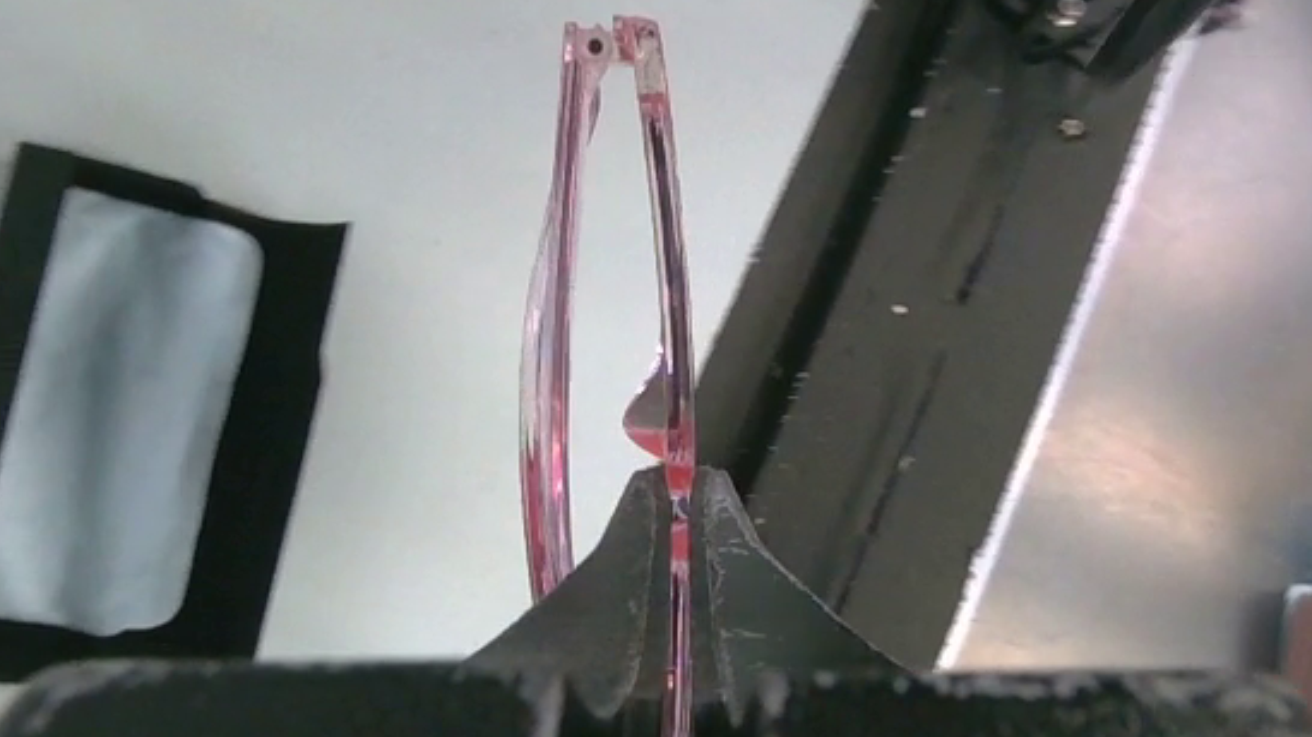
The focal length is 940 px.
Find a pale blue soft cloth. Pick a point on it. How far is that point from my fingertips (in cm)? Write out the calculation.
Where the fingertips would meet: at (688, 500), depth ≈ 14.9 cm
Pale blue soft cloth: at (140, 332), depth ≈ 31.6 cm
Forward = object depth − fingertip depth = 31.6 − 14.9 = 16.7 cm
Right of the fingertips ≈ -18.8 cm
Down from the fingertips ≈ -3.7 cm
Total distance = √(forward² + right² + down²) = √(16.7² + (-18.8)² + (-3.7)²) = 25.4 cm
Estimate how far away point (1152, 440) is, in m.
0.478
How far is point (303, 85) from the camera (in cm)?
33.7
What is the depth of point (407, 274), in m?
0.350
